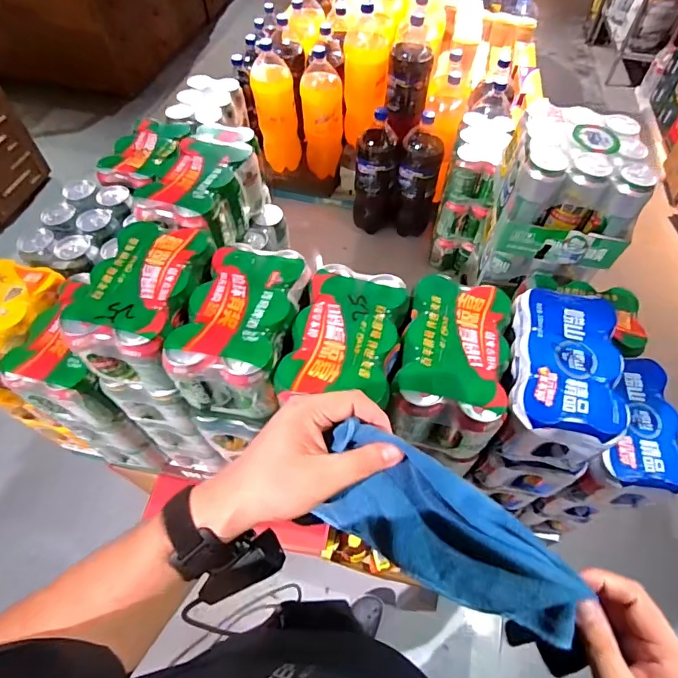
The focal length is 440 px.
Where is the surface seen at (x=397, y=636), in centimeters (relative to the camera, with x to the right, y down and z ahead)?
(20.5, 99.2, 153.2)

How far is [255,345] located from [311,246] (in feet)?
2.53

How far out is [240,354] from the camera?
0.52 metres

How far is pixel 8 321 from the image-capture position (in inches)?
27.24

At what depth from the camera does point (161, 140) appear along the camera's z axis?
36.88 inches

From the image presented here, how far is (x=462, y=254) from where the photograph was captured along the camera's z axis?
3.773 feet

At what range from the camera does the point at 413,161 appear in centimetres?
105.2

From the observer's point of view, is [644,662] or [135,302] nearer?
[644,662]

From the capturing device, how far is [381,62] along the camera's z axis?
1078 mm

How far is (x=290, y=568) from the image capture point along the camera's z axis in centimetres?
157.4

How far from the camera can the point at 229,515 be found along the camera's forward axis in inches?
14.06

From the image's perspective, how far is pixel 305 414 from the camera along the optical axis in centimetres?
37.1

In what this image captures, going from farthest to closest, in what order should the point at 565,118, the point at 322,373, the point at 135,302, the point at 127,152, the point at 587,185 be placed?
the point at 127,152 → the point at 565,118 → the point at 587,185 → the point at 135,302 → the point at 322,373

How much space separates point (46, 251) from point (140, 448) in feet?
1.23

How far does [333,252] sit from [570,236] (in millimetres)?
665

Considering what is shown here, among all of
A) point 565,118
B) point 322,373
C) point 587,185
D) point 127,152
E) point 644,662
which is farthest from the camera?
point 127,152

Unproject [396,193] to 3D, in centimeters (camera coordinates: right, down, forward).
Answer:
(15.7, -39.3, 115.7)

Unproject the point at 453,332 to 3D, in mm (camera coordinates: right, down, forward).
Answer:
(139, -10, 519)

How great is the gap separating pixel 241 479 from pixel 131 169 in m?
0.76

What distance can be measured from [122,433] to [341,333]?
1.547ft

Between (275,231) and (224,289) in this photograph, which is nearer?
(224,289)

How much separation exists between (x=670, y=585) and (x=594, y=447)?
5.931 feet

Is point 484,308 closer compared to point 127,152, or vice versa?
point 484,308
